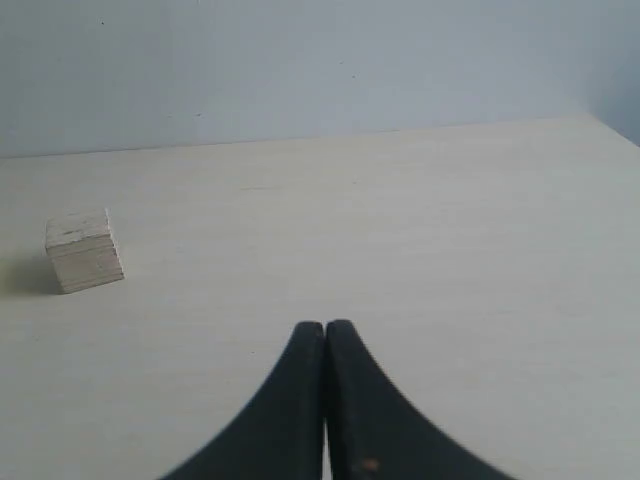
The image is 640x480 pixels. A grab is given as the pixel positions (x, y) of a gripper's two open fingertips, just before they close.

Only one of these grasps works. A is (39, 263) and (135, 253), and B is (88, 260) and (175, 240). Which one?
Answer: A

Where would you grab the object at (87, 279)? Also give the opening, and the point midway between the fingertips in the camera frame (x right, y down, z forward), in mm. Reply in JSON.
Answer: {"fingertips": [[43, 265], [130, 244]], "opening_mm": 71, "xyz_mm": [-203, 30, 438]}

